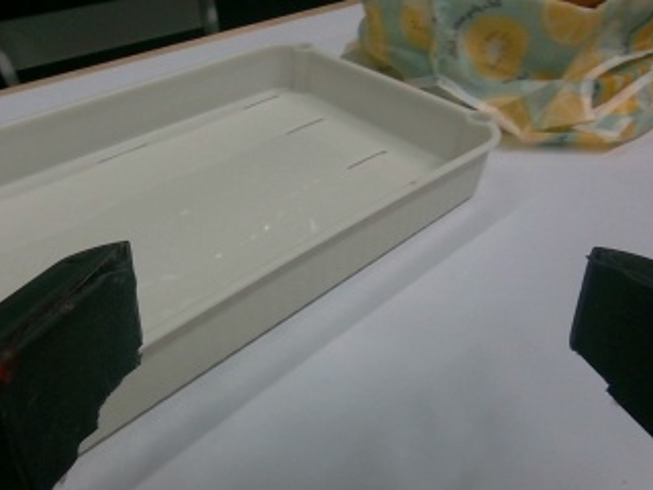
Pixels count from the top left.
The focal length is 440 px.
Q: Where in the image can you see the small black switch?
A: I can't see the small black switch here.
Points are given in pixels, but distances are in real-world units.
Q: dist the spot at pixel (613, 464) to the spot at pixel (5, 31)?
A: About 189.4 cm.
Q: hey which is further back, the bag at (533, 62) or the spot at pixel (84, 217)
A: The more distant is the bag at (533, 62).
